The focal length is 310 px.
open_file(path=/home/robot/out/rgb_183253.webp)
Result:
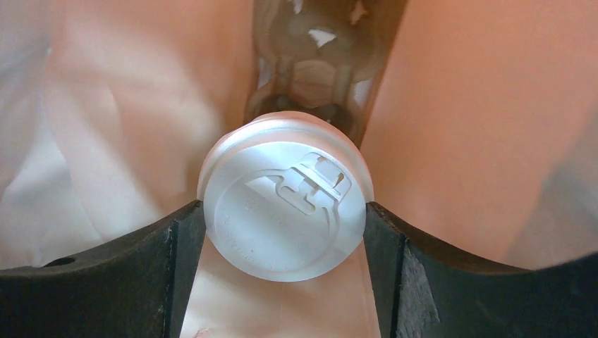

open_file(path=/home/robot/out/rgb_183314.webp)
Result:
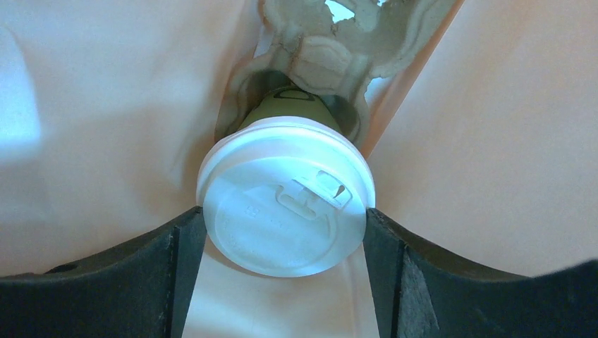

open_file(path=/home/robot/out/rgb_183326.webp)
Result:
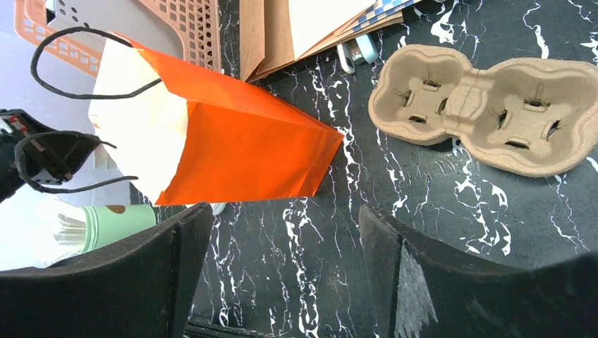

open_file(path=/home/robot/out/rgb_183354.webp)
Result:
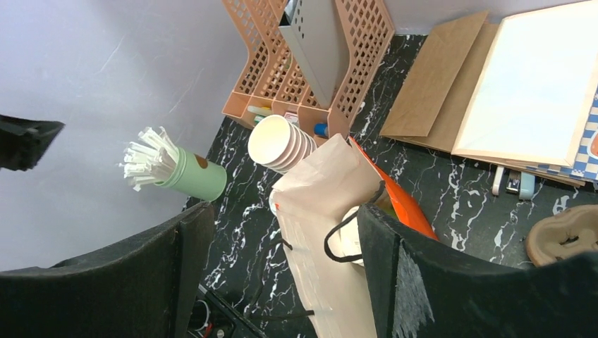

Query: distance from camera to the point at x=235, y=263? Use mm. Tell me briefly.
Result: 719 millimeters, roughly.
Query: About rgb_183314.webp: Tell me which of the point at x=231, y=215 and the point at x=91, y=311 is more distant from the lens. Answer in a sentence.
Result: The farther one is the point at x=231, y=215.
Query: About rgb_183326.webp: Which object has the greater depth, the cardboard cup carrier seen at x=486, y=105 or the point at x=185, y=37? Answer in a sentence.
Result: The point at x=185, y=37 is further.
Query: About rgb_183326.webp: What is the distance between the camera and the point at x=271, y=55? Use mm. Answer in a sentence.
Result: That's 508 millimeters.
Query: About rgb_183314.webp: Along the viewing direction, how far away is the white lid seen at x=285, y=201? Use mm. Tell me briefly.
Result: About 137 millimeters from the camera.
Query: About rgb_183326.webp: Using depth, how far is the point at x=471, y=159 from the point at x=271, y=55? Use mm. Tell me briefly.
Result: Roughly 342 millimeters in a straight line.
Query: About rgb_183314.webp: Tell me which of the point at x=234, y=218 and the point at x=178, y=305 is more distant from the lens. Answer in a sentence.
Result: The point at x=234, y=218 is the more distant one.
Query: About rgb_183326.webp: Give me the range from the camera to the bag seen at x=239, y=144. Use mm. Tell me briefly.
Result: 324 millimeters, roughly.
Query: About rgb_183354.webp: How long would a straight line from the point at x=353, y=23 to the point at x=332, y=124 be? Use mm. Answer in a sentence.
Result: My estimate is 192 millimeters.
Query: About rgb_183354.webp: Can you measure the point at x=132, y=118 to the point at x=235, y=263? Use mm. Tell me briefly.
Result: Somewhere around 449 millimeters.
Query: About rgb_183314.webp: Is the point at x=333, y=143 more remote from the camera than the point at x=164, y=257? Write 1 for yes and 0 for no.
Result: 1
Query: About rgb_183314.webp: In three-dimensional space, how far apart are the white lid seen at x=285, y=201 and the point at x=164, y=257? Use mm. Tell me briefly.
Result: Around 57 millimeters.
